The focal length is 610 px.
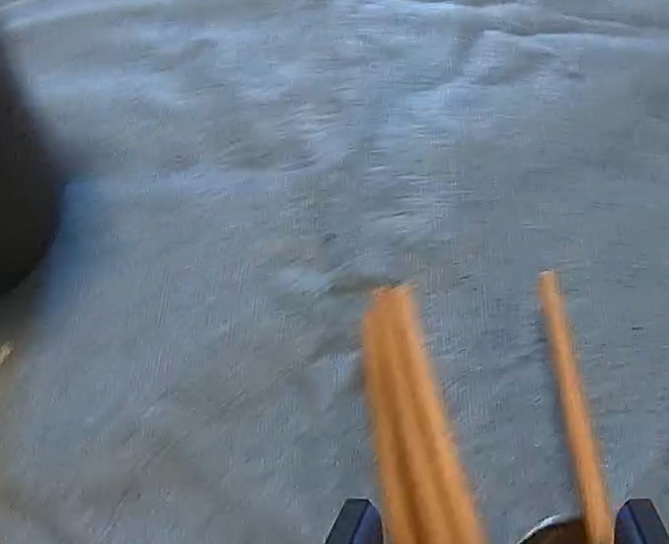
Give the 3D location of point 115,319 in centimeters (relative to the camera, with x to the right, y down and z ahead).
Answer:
(-6.9, 1.2, 17.9)

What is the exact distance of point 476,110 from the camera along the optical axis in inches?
8.52

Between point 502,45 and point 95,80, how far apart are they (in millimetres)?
167

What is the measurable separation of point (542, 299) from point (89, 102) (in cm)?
18.6

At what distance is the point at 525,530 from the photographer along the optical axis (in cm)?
14.8

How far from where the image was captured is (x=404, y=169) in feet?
0.666

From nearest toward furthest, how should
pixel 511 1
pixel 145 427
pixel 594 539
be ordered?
pixel 594 539, pixel 145 427, pixel 511 1

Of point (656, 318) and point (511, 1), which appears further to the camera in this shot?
point (511, 1)

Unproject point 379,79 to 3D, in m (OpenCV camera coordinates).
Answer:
(0.014, -0.073, 0.223)

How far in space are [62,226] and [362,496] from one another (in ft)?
0.439

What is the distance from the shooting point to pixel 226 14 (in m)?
0.243

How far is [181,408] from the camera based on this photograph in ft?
0.545

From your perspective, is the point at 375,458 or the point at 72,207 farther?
the point at 72,207

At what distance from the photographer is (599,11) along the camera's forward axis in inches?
9.85

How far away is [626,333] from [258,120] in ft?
0.479

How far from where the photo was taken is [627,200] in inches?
7.82

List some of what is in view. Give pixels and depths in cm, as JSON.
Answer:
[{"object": "blue-grey tablecloth", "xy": [308, 92], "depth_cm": 22.0}]

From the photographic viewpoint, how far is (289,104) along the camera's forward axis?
21.7cm
